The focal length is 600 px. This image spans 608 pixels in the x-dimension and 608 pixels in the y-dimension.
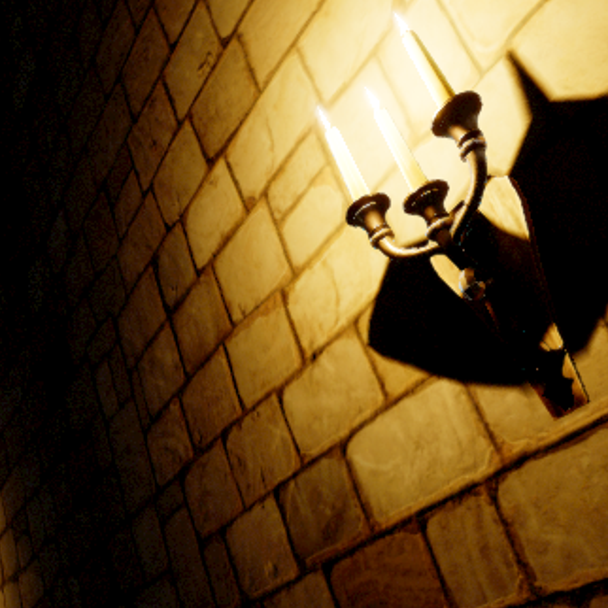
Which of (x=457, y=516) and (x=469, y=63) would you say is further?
(x=469, y=63)

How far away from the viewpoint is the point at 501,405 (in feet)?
5.04

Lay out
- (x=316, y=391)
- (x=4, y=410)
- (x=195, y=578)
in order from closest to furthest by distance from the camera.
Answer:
(x=316, y=391) < (x=195, y=578) < (x=4, y=410)

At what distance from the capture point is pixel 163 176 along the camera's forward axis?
10.0ft

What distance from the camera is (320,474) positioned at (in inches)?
81.1

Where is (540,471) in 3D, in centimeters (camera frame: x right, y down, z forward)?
(60, 43, 143)

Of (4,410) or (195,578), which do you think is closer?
(195,578)

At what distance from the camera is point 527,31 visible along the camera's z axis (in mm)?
1600

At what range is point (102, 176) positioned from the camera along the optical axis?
11.8ft

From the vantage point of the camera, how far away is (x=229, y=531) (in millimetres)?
2460

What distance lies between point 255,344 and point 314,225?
1.75ft

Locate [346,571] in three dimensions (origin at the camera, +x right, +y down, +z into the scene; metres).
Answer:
(0.14, 0.91, 1.92)

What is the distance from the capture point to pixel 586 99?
4.78 ft

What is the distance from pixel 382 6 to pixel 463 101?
2.40ft

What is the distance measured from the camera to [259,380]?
2.37 m

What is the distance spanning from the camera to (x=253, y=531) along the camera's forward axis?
2.34m

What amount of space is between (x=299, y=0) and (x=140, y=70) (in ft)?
3.98

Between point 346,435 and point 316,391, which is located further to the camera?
point 316,391

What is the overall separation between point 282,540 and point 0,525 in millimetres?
3605

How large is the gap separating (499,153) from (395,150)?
0.28 metres

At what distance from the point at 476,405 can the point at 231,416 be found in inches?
47.5

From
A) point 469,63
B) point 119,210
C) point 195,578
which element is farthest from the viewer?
point 119,210

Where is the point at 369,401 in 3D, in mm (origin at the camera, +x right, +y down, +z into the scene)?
(213, 323, 1911)
